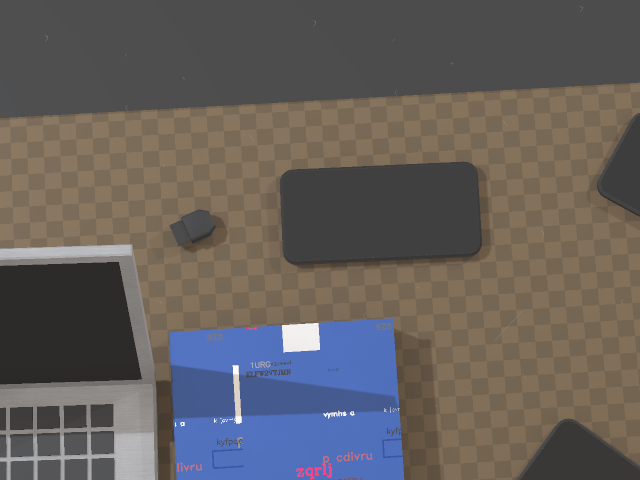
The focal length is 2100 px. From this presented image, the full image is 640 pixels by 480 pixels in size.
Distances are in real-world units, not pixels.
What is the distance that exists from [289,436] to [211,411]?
0.057 meters

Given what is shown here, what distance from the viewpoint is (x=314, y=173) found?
1.523m

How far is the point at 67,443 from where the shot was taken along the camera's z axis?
1.483m

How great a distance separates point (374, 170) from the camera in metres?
1.523

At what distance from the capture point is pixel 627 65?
7.890ft

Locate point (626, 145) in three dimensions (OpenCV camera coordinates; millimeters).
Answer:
(223, -69, 1528)

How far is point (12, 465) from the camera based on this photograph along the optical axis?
58.26 inches

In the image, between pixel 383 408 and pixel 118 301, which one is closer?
pixel 118 301

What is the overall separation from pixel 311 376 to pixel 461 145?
206 millimetres

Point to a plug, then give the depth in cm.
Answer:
(193,227), 151.1 cm

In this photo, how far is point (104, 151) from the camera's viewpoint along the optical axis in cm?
153.3

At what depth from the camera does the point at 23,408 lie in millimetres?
1487

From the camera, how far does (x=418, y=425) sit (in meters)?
1.499

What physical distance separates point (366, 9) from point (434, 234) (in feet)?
3.075

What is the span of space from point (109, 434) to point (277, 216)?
0.199m

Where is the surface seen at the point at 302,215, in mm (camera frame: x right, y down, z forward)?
(-13, -18, 1517)

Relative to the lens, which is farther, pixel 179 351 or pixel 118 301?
pixel 179 351

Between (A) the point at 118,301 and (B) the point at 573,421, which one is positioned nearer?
(A) the point at 118,301
